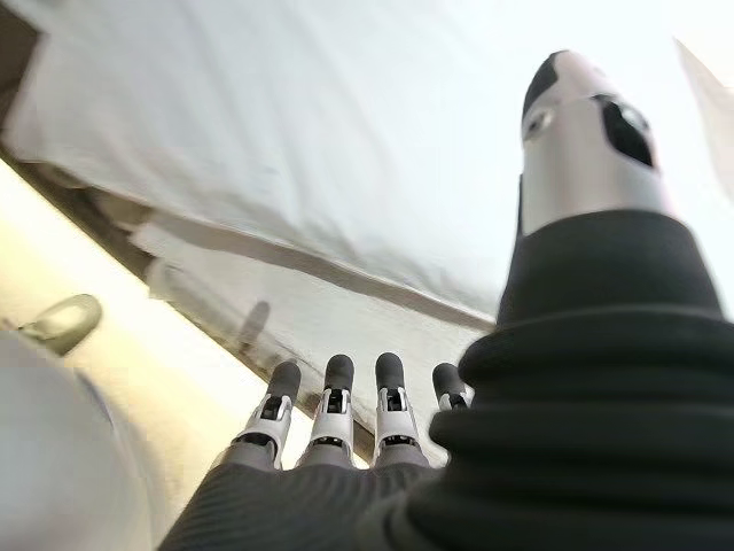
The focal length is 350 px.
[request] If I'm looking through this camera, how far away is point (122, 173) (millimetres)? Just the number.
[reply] 316
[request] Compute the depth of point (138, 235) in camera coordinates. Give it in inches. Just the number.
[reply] 14.6
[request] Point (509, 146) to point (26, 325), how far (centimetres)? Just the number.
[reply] 61.4
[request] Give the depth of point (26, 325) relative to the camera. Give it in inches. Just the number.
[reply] 18.1
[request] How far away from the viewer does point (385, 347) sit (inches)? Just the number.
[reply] 14.1
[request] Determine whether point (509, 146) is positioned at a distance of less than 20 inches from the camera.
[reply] yep
